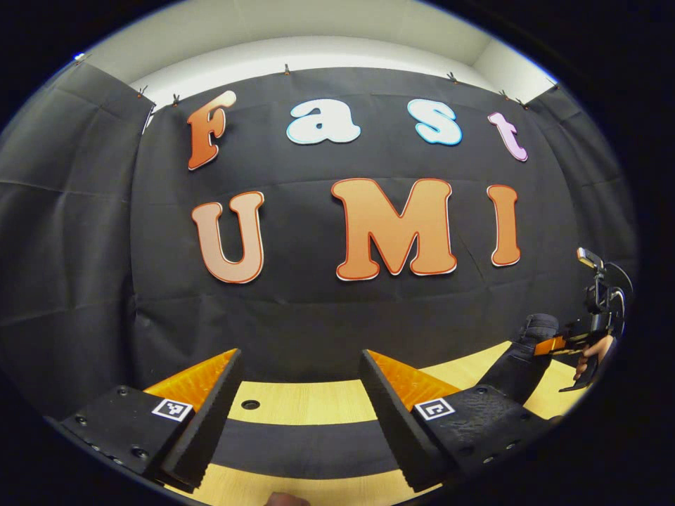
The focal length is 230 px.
**How far off is the table near (x=301, y=404) from whoever took this picture, in inches? No need to be exact. Digits only.**
21

**For this image, determine the depth of the surface at (x=290, y=270). [inches] No need to be exact. Digits only.**
25

**What's the camera's distance to the surface at (x=158, y=358), in inches? No need to be exact. Digits only.**
24

